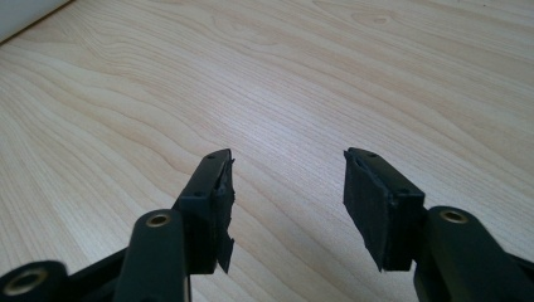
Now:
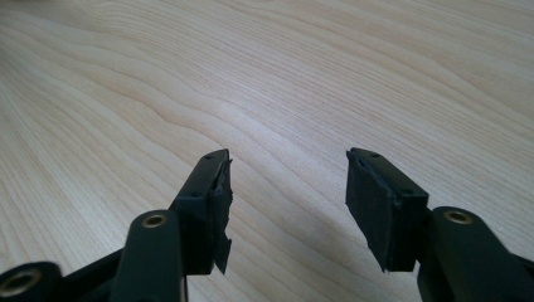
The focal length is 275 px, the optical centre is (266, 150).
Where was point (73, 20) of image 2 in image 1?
[86, 62]
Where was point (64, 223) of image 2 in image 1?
hidden
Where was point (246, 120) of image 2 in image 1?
[252, 170]
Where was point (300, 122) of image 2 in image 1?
[304, 173]
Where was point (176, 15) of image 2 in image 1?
[184, 58]
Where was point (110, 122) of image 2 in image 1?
[120, 169]
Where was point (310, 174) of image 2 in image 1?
[314, 228]
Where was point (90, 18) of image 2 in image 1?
[101, 59]
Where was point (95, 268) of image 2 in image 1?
on the gripper
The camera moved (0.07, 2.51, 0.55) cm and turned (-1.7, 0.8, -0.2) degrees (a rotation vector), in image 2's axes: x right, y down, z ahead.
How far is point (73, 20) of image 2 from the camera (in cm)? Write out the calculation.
In image 1: (86, 62)
Lens distortion: small
With the camera's turn undone = (86, 62) rotated by (1.7, -0.8, 0.2) degrees = (79, 51)
Shift in y = 51 - 20 = 31 px
Pixels from centre = 51 - 150 = -99 px
Depth = (focal length · move down - pixels from centre · move ahead) / shift = (275 · 2.51 - (-99) · 0.55) / 31 = (690.25 - (-54.45)) / 31 = 744.7 / 31 = 24.0 cm
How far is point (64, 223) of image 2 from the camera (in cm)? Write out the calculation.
In image 1: hidden, so can't triangulate
Estimated depth ≈ 14.5 cm
